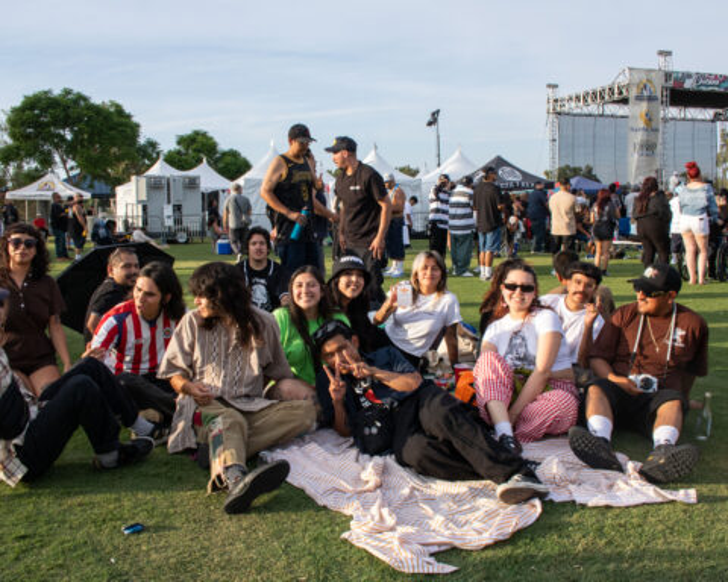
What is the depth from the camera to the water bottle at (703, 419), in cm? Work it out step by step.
Opposite edges: (707, 391), (702, 441)
Real size across the line of sight ≈ 31.5 cm
Size in pixels = sqrt((707 - 702)^2 + (441 - 391)^2) = 50 px
Focal length ≈ 720 px
Depth = focal length * real size / size in pixels = 720 * 31.5 / 50 = 453.6 cm
